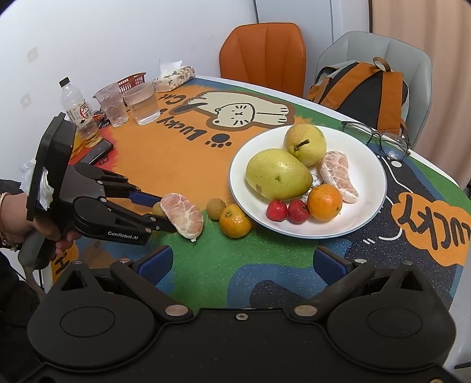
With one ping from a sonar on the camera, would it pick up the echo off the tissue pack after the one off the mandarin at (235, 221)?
Yes

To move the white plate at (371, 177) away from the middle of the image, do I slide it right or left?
Right

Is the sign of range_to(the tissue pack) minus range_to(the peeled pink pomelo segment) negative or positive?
Positive

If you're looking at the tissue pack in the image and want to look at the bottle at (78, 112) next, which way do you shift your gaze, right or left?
Left

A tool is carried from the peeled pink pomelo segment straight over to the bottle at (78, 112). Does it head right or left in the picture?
Left

